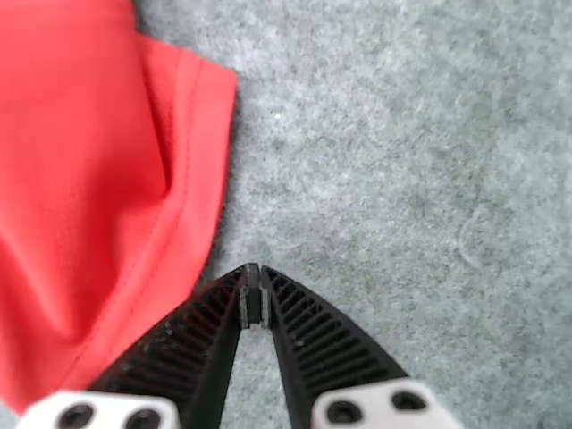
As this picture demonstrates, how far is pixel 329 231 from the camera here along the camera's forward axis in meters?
0.132

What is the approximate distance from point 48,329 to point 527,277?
149mm

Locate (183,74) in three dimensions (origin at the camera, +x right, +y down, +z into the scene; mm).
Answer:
(-25, -36, 110)

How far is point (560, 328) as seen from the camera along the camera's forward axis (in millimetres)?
144

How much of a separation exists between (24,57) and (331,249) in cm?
9.7

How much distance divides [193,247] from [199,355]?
37 millimetres

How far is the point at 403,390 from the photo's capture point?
2.95 inches

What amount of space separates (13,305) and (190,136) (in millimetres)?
60

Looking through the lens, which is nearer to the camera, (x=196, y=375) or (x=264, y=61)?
(x=196, y=375)

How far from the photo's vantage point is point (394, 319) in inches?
5.51

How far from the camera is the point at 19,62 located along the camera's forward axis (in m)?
0.083

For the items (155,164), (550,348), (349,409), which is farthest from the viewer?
(550,348)

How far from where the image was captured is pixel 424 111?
5.19 inches

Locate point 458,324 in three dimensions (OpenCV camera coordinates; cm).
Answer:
(6.4, 4.0, 14.2)

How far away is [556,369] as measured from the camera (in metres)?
0.146

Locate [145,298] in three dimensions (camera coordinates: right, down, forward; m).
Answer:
(-0.036, 0.024, 0.113)

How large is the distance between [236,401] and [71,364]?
0.191ft

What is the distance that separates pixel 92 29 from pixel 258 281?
77 millimetres

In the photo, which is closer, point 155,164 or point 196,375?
point 196,375

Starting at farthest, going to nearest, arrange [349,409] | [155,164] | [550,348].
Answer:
[550,348], [155,164], [349,409]

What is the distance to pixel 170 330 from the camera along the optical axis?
95 millimetres

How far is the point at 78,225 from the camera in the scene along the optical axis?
99mm

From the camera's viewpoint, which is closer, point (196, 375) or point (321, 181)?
point (196, 375)
